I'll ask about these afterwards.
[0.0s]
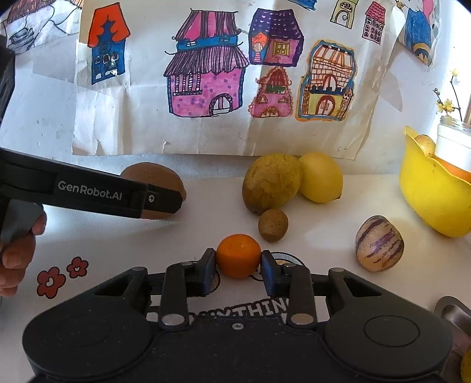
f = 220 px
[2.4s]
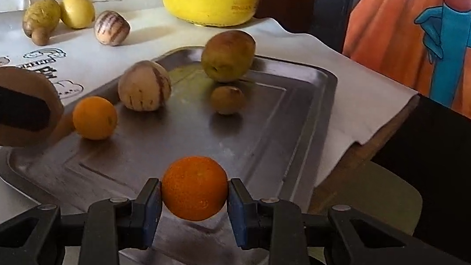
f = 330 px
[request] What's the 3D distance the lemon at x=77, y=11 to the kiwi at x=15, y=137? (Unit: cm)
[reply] about 35 cm
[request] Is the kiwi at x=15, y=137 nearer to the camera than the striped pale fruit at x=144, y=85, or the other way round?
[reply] the kiwi
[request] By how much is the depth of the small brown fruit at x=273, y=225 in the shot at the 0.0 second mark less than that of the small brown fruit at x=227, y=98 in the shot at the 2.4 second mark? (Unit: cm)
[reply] 9 cm
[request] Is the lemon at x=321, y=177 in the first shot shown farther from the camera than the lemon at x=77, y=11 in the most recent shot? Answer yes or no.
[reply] no
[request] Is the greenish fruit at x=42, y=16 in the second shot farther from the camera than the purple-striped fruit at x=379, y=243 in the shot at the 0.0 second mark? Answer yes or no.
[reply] yes
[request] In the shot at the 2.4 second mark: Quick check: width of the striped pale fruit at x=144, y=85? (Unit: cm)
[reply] about 5 cm
